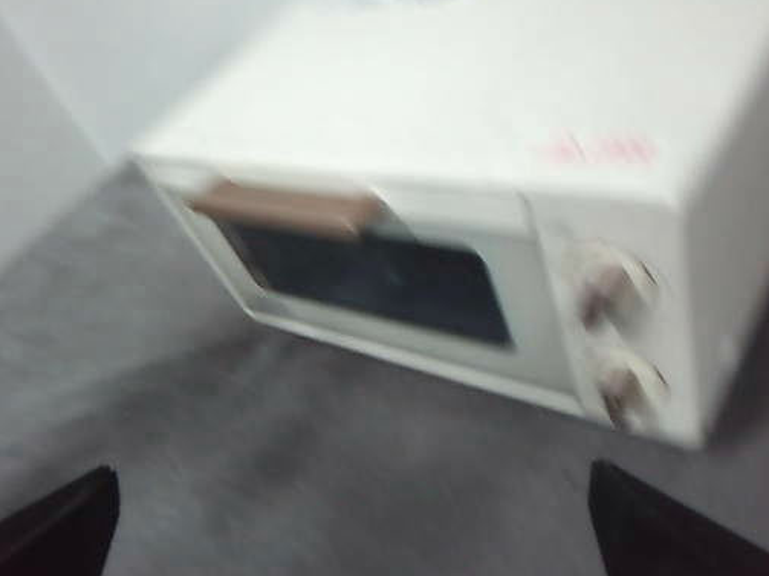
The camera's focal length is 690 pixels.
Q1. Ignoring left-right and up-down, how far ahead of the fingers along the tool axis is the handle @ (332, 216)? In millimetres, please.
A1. roughly 233 mm

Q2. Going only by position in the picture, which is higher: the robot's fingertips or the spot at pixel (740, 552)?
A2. the robot's fingertips

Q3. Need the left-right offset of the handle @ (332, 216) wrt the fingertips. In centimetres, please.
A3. left by 1.1 cm

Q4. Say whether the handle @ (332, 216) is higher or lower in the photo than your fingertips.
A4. higher

